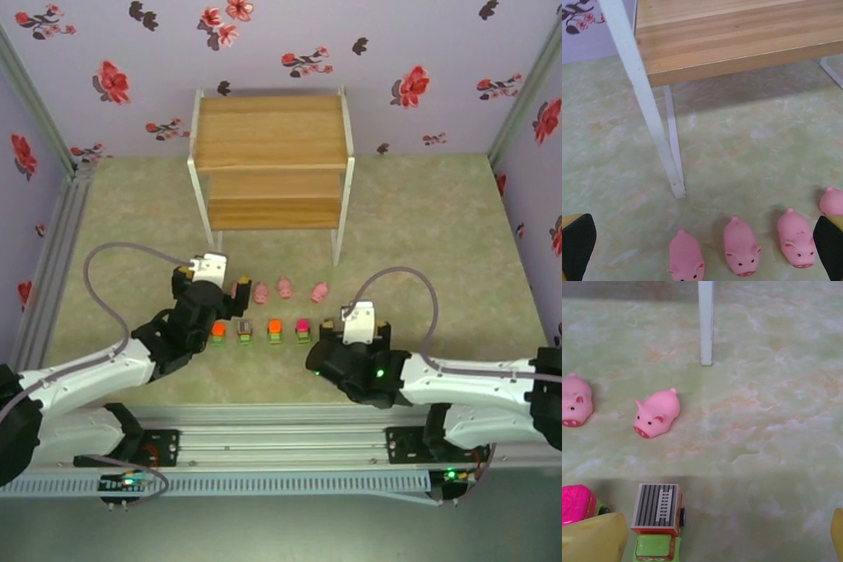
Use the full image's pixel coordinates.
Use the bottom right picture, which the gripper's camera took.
Prompt: Check: the pink-topped toy seen at (569, 505) lies to the left of the end effector?
Options: Yes | No
Response: Yes

Prompt: How far does the arm still need to advance before the fingertips are even with the pink-topped toy seen at (569, 505)?
Options: 4.5 cm | 8.9 cm | 34.4 cm | 17.5 cm
Response: 4.5 cm

